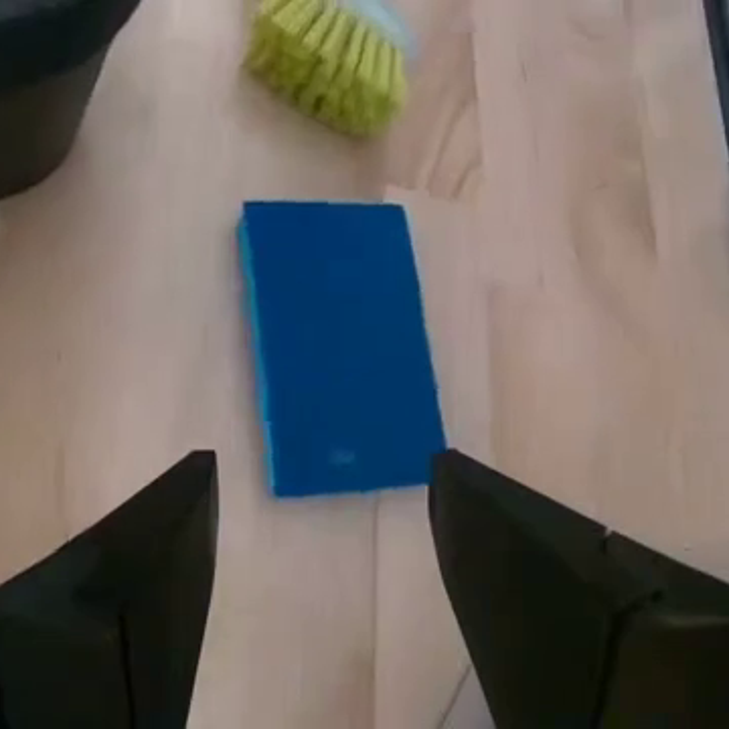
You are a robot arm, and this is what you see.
How far is the yellow-green brush laterally from where the fingertips are (cm)?
right 1.1 centimeters
How far is the blue rectangular sponge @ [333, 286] laterally from where the fingertips are (cm)?
right 1.2 centimeters
How much up-down offset separates the yellow-green brush from the TCP's approach line in the tool frame (cm)?
up 8.7 centimeters
How far off is the yellow-green brush from whoever took this picture (cm)?
23.9 centimeters
How far away along the pointing direction is the blue rectangular sponge from the gripper fingertips (cm)?
13.2 centimeters
